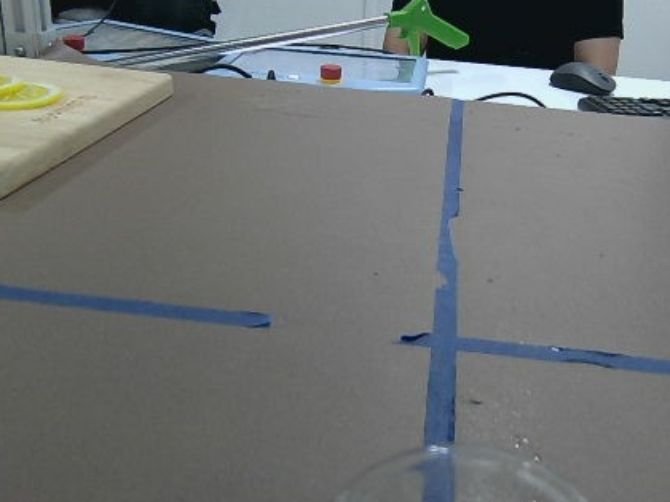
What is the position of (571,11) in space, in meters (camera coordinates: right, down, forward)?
(0.470, -0.476, 1.424)

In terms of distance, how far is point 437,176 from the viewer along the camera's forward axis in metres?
0.476

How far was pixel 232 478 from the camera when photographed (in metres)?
0.229

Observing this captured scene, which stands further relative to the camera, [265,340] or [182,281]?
[182,281]

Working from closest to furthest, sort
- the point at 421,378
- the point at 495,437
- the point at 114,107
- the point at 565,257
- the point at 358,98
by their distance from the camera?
the point at 495,437 < the point at 421,378 < the point at 565,257 < the point at 114,107 < the point at 358,98

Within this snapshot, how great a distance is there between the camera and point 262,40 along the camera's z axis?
3.474ft

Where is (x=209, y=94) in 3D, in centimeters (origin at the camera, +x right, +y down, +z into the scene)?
(-10.4, -13.0, 62.0)

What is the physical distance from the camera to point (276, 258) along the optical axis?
361 millimetres

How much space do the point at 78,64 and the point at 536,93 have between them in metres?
0.744

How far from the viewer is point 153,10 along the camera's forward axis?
148.3cm

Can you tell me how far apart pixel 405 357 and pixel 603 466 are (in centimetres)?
8.4

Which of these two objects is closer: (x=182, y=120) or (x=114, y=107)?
(x=114, y=107)

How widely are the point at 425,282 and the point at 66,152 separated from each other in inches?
9.70

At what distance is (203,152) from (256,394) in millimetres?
262

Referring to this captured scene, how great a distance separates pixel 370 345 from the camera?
29.7 cm

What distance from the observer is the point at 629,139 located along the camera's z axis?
57.3 centimetres

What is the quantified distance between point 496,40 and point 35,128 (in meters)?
1.202

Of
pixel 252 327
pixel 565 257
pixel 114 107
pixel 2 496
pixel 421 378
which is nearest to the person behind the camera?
pixel 2 496

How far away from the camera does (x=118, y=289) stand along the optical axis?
1.076ft

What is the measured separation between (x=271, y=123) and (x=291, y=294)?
259mm

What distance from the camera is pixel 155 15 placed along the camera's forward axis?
4.851ft

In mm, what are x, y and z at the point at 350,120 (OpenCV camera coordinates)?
(12, -103, 577)

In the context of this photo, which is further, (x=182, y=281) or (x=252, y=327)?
(x=182, y=281)
